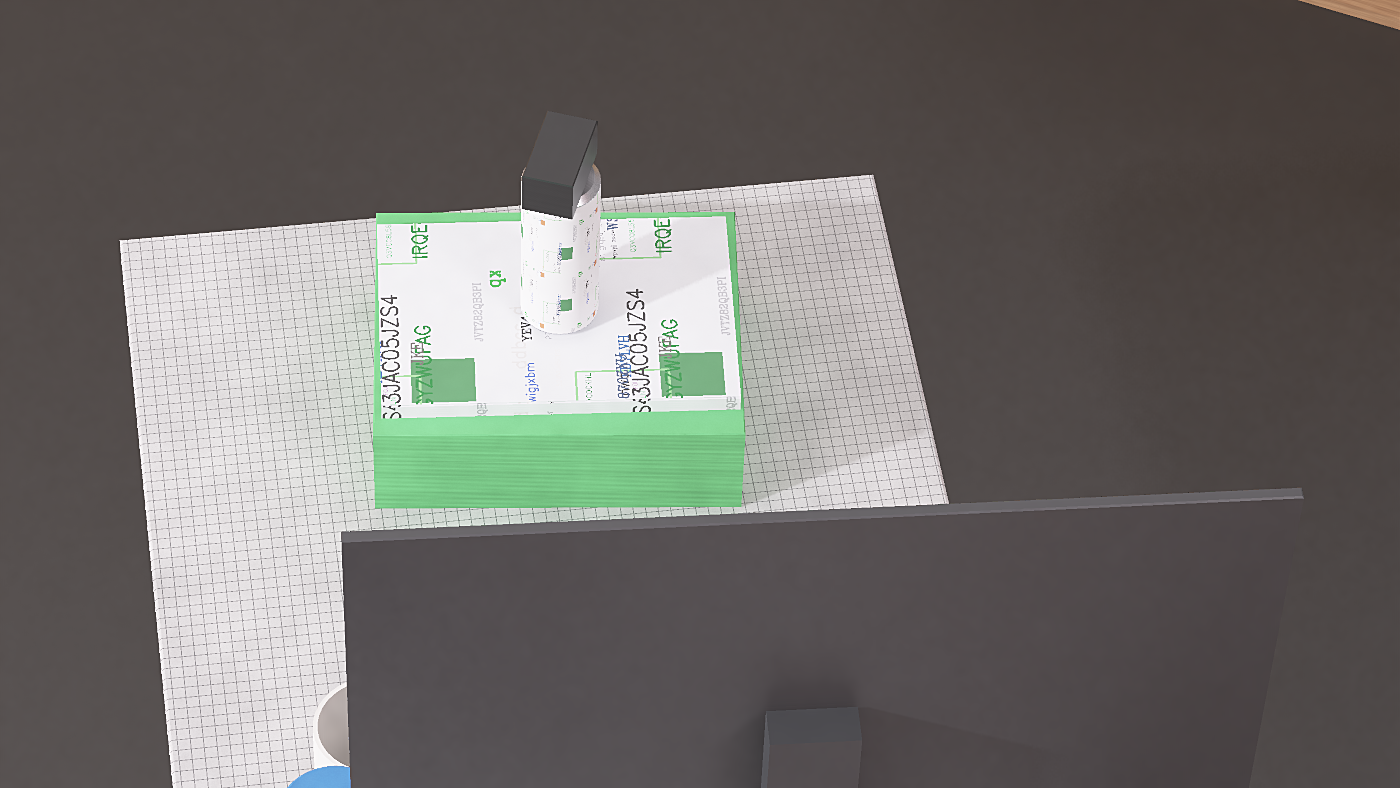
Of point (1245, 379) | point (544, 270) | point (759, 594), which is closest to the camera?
point (759, 594)

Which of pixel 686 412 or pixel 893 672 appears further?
pixel 686 412

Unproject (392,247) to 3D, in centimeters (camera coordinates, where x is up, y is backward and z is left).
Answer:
(10.1, -349.7, 21.3)

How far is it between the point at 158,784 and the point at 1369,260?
1224 millimetres

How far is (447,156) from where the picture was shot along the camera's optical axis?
466.1 centimetres

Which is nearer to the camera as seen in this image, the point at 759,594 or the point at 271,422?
the point at 759,594

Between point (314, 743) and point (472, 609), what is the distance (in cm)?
34.9

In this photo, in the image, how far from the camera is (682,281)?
3484mm

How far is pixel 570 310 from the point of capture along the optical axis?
3426mm

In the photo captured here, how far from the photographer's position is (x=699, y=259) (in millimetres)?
3498

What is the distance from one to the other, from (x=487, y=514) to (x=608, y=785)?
1.456 ft

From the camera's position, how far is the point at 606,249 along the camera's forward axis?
3.501 metres

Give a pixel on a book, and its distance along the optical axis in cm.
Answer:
(520, 368), 342.8 cm

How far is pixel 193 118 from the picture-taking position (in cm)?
468.3

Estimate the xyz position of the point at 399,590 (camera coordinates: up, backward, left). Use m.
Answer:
(-0.112, -2.895, 0.172)

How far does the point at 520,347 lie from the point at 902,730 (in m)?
0.525

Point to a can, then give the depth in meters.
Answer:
[562, 264], 3.389 meters

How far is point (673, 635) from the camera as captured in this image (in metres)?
2.948

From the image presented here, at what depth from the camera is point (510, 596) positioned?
114.48 inches
